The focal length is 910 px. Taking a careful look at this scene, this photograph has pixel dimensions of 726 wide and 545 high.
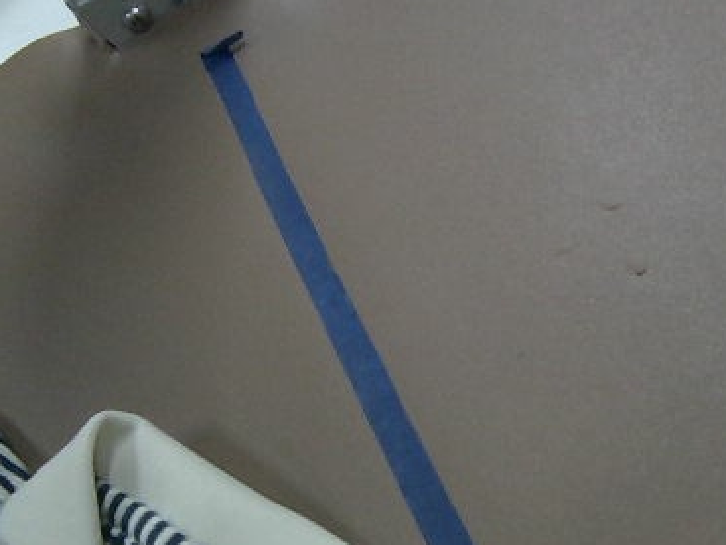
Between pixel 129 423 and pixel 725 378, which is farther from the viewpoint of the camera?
pixel 129 423

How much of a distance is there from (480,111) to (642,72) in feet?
0.156

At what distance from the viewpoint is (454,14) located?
0.970 ft

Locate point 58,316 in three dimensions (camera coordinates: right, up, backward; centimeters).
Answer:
(-9.6, -1.4, -29.8)

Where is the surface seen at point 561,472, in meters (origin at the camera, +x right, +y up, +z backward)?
(0.046, -0.047, -0.209)

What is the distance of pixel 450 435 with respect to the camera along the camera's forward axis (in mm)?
225

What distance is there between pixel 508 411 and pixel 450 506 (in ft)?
0.089

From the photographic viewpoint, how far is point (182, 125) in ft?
1.047

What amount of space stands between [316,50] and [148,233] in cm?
8.2

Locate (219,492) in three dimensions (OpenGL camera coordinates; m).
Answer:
(-0.036, -0.055, -0.229)

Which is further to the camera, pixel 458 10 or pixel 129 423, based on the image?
pixel 458 10

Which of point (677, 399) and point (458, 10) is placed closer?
point (677, 399)

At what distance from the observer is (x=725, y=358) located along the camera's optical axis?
207 millimetres

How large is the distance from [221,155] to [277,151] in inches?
0.80

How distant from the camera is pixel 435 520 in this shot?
215mm

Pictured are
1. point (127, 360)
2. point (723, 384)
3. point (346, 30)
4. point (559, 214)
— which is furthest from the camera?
point (346, 30)

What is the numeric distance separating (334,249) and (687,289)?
10.1 centimetres

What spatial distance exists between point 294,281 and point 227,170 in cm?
5.3

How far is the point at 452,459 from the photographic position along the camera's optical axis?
0.727ft

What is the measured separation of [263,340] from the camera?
0.262 m

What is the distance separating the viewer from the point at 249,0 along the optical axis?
0.337m

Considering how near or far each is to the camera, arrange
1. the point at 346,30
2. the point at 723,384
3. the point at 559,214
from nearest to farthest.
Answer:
the point at 723,384
the point at 559,214
the point at 346,30

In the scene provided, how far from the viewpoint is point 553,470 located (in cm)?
21.0
